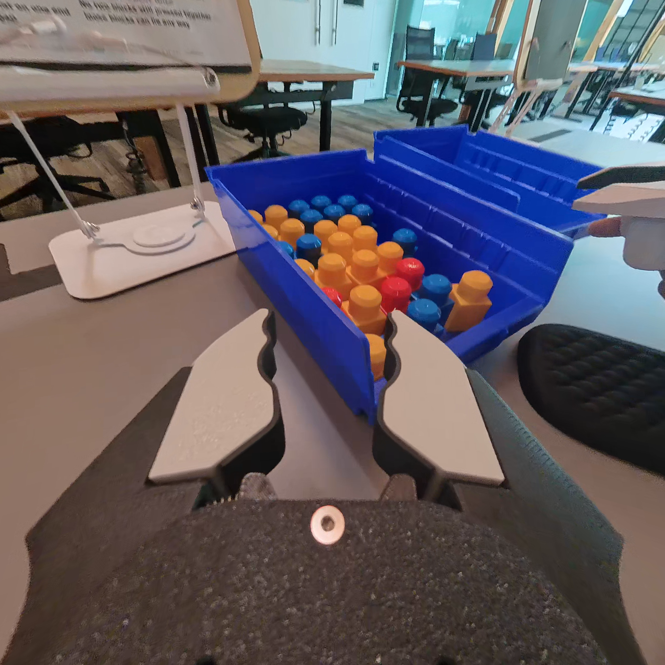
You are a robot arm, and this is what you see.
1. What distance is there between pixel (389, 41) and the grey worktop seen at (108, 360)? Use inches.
about 277.9 inches
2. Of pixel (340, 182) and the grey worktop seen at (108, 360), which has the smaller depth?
the grey worktop seen at (108, 360)
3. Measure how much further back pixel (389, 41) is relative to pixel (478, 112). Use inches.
about 63.7 inches
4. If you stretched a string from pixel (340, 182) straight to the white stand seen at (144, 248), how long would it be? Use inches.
about 10.5 inches
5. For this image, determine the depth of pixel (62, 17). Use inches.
about 8.8 inches
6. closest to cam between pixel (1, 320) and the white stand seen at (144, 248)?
pixel (1, 320)
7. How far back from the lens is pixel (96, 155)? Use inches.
about 101.7 inches
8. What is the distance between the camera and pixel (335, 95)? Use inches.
about 69.0 inches
